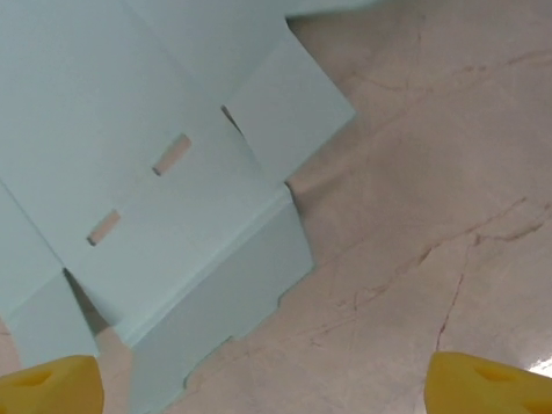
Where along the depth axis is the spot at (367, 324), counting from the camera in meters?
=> 0.17
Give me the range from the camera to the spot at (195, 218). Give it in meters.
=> 0.18
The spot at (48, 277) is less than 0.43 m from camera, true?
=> Yes.
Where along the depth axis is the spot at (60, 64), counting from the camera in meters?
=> 0.19
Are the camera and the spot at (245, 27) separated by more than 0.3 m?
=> No.
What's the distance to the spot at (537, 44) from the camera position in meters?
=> 0.15
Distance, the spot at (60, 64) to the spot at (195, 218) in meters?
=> 0.09
